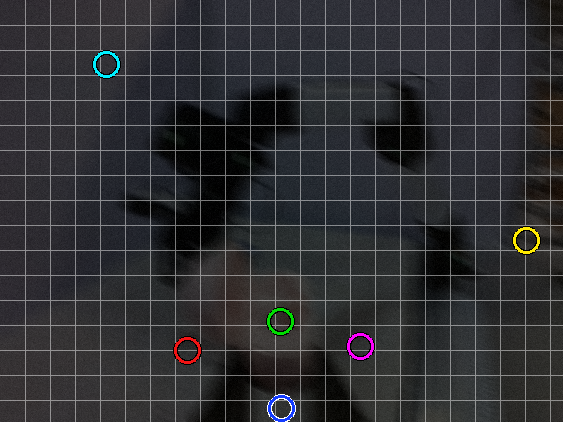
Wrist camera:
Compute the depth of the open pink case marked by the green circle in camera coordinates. Around 8.2 centimetres.
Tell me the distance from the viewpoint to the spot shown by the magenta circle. It's roughly 43.6 centimetres from the lens.
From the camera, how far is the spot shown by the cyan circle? It's roughly 61.0 centimetres from the lens.
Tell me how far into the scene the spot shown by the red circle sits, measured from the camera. Close to 43.6 centimetres.
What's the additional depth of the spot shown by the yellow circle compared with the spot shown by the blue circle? The spot shown by the yellow circle is farther by 39.0 centimetres.
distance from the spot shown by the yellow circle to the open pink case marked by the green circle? I'd say 101.5 centimetres.
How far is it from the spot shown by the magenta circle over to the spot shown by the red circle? roughly 28.1 centimetres
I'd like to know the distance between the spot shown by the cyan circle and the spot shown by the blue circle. Straight line: 80.9 centimetres.
